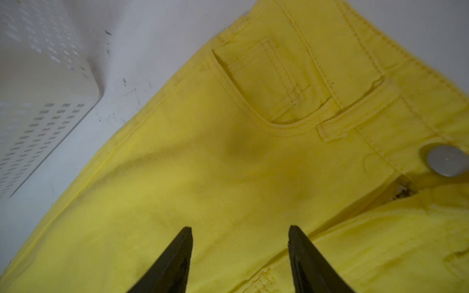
Which side of the image would the trousers at pixel x=290, y=130 move toward on its way to the white basket at pixel x=49, y=92, the left or the right?
1: right 2: left
2

Considering only vertical motion in the image, which direction moves the gripper toward the white basket at pixel x=49, y=92?
1: up 2: down
1

Does forward motion of 0.09 metres put the gripper's fingertips on the near side of the point level with the trousers at pixel x=290, y=130?
1: No 2: Yes
1

